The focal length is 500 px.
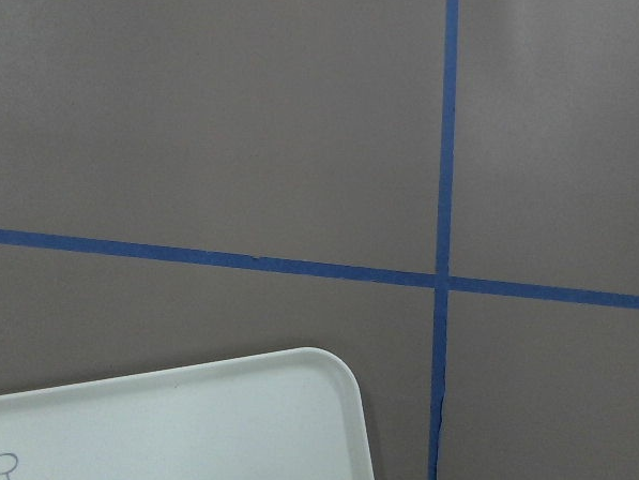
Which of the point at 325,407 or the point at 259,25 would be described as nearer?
the point at 325,407

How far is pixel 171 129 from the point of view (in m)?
0.364

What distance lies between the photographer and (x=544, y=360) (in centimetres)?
34.7

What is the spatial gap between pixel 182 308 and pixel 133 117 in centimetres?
14.5

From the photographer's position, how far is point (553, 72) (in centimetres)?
40.0

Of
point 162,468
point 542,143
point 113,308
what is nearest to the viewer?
point 162,468

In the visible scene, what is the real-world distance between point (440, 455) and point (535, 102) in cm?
27.5

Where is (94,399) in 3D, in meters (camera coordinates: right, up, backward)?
(-0.144, -0.102, -0.318)

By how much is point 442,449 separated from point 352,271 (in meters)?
0.132

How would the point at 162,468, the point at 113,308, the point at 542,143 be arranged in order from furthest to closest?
the point at 542,143
the point at 113,308
the point at 162,468

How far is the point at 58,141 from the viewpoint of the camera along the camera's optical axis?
0.356 metres

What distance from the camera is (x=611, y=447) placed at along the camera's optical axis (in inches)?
13.26

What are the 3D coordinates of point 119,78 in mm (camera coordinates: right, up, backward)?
(-148, 120, -370)

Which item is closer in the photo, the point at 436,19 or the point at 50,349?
the point at 50,349

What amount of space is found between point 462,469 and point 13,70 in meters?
0.424

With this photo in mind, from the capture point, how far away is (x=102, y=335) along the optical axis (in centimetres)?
32.8

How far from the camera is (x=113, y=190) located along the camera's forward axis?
351mm

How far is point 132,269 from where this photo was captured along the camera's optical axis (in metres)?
0.339

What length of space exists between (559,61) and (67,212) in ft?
1.290

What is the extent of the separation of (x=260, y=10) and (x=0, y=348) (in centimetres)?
30.7

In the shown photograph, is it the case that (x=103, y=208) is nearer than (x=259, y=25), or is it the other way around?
(x=103, y=208)

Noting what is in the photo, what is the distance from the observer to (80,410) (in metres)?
0.316

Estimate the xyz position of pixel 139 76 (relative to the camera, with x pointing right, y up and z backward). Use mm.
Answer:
(-134, 122, -372)
